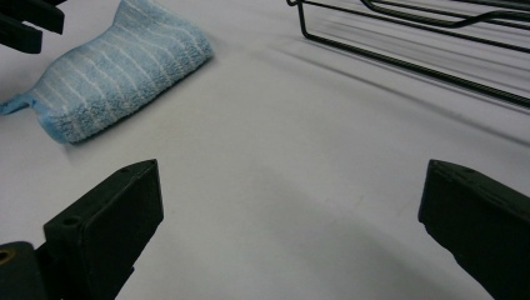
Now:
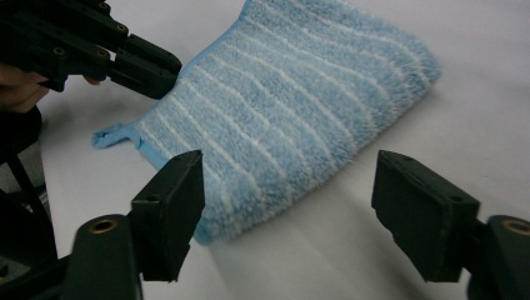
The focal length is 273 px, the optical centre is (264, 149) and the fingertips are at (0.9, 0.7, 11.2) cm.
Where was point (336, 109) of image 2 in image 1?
[143, 65]
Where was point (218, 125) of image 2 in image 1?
[75, 78]
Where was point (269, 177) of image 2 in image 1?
[94, 97]
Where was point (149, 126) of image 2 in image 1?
[40, 91]
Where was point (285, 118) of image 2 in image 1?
[117, 72]
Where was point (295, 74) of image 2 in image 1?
[128, 50]
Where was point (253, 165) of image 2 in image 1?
[87, 93]
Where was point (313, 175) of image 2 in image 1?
[125, 99]
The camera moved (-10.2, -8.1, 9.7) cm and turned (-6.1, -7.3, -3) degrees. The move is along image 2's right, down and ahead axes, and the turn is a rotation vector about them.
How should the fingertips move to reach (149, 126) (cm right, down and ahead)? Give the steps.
Same point in image 1: (40, 91)
Lens distortion: small
With the camera's turn undone = (40, 91) rotated by (6.1, 7.3, 3) degrees = (91, 56)
Parallax in y = 56 - 126 = -70 px
Pixels from centre = 56 - 149 = -93 px
Depth = (focal length × move down - pixels from centre × move ahead) / parallax = (273 × (-8.1) - (-93) × 9.7) / (-70) = (-2211.3 - (-902.1)) / (-70) = -1309.2 / (-70) = 18.7 cm
Right of the camera = (x - centre x) × depth / focal length = (149 - 264) × 18.7 / 273 = -7.9 cm
Down from the camera = (y - centre y) × depth / focal length = (126 - 149) × 18.7 / 273 = -1.6 cm
Offset = (right, down, depth) - fingertips = (-7.9, -1.6, 18.7) - (0.9, 0.7, 11.2) = (-8.8, -2.3, 7.5) cm
Between the fingers? no
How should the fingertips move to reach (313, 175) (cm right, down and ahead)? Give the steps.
Same point in image 1: (125, 99)
Lens distortion: small
With the camera's turn undone = (125, 99) rotated by (6.1, 7.3, 3) degrees = (167, 66)
Parallax in x = 167 - 313 = -146 px
Pixels from centre = 167 - 264 = -97 px
Depth = (focal length × move right - pixels from centre × move ahead) / parallax = (273 × (-10.2) - (-97) × 9.7) / (-146) = (-2784.6 - (-940.9)) / (-146) = -1843.7 / (-146) = 12.6 cm
Right of the camera = (x - centre x) × depth / focal length = (313 - 264) × 12.6 / 273 = 2.3 cm
Down from the camera = (y - centre y) × depth / focal length = (175 - 149) × 12.6 / 273 = 1.2 cm
Offset = (right, down, depth) - fingertips = (2.3, 1.2, 12.6) - (0.9, 0.7, 11.2) = (1.4, 0.5, 1.4) cm
Between the fingers? maybe
